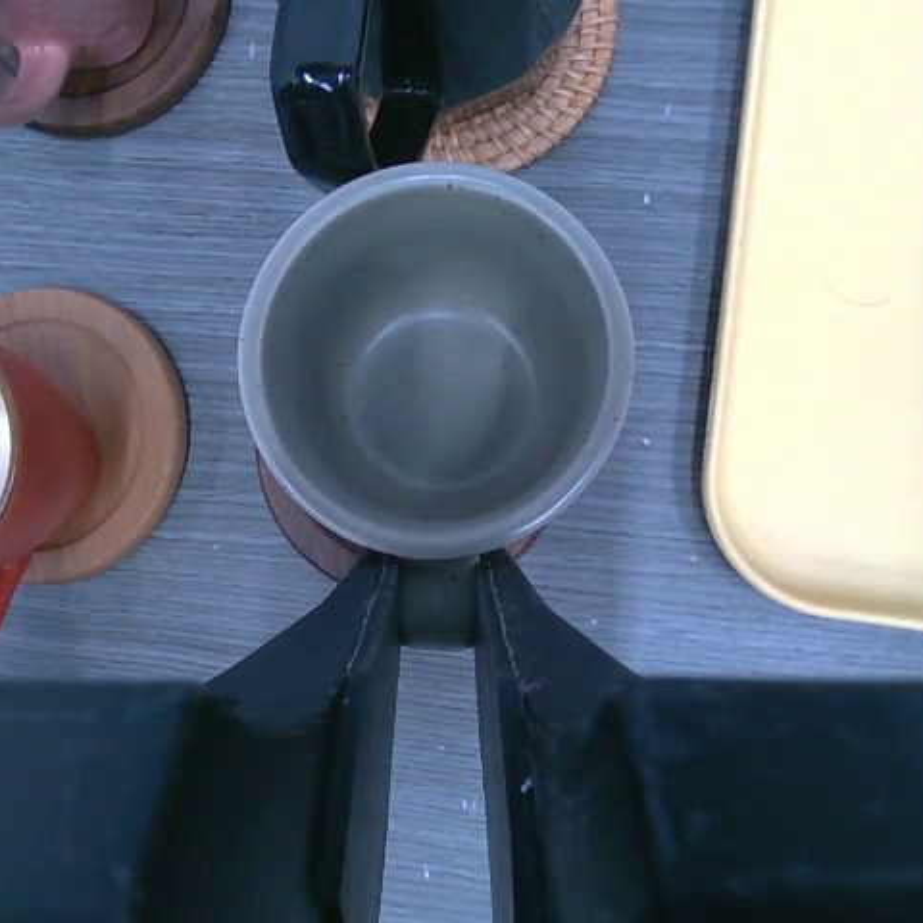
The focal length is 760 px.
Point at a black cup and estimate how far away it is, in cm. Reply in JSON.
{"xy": [418, 56], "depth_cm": 17.2}
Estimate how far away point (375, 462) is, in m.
0.155
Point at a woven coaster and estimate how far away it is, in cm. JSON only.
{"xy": [512, 125], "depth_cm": 21.6}
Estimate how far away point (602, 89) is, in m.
0.221
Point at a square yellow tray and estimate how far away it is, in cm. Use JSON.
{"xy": [889, 479], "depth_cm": 20.5}
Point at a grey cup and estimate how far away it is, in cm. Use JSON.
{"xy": [435, 345], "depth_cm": 15.5}
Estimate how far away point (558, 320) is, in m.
0.140
